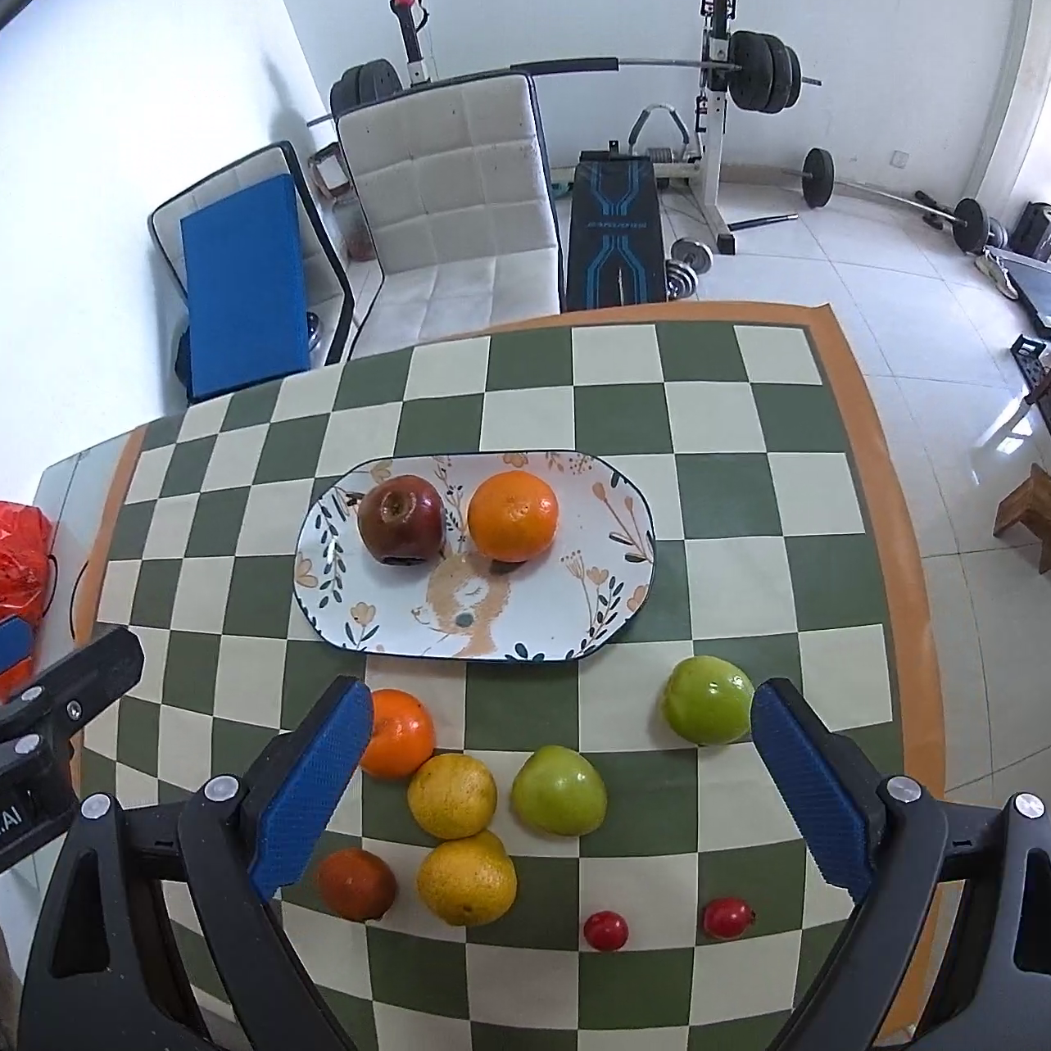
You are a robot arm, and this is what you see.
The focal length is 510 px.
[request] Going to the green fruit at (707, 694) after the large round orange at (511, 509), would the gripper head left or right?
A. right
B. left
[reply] A
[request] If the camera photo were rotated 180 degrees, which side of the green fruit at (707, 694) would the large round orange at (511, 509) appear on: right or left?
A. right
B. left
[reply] A
